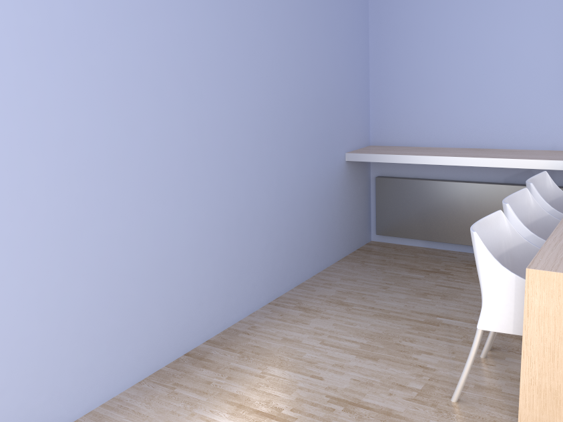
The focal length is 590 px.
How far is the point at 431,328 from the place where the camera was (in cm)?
345

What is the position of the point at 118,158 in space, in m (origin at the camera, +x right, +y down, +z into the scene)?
(-0.76, -0.24, 2.74)

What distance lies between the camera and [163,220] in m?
3.02

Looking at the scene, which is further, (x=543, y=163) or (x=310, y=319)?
(x=543, y=163)

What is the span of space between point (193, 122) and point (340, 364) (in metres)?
1.49

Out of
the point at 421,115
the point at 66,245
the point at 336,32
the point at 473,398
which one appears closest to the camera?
the point at 66,245

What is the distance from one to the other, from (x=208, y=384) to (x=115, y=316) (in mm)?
574

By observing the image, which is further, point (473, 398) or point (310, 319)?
point (310, 319)

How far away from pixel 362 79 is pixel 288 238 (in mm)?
1576

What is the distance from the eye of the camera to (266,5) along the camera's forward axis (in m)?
3.62

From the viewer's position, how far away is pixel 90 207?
2.62m

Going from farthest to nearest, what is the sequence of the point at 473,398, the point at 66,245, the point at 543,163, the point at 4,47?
the point at 543,163 → the point at 473,398 → the point at 66,245 → the point at 4,47

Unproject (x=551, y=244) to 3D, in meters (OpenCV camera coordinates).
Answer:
(1.14, 0.14, 2.54)

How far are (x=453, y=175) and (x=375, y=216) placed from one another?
77 centimetres

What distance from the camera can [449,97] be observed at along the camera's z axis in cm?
460

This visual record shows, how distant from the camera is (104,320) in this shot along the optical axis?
9.01ft

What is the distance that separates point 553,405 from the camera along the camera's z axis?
231 cm

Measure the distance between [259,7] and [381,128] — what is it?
1.78 metres

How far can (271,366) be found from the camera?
308 cm

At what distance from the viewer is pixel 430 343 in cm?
326

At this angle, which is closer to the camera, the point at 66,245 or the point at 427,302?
the point at 66,245

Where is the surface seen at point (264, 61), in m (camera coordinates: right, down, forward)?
(-0.10, -0.92, 3.65)

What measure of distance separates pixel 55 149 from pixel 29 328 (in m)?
0.75
